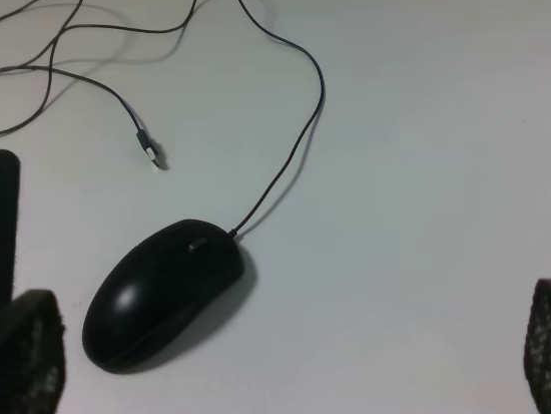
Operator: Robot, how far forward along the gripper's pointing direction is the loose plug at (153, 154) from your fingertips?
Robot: 34.5 centimetres.
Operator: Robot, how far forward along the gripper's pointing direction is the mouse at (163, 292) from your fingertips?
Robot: 21.4 centimetres.
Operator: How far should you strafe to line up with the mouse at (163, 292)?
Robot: Left: 6.2 centimetres.
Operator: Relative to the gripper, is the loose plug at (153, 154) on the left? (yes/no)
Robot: Yes.
